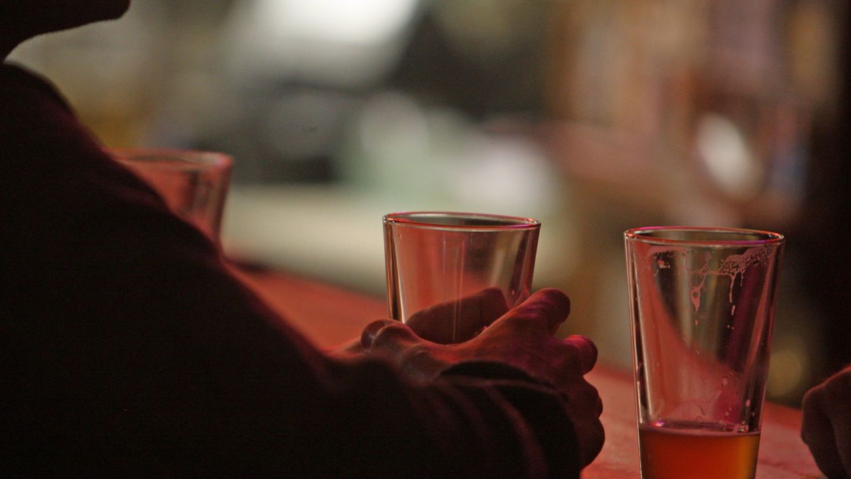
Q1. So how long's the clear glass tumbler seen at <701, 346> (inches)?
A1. Roughly 5.4 inches.

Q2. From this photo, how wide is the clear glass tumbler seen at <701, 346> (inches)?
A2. Roughly 2.9 inches.

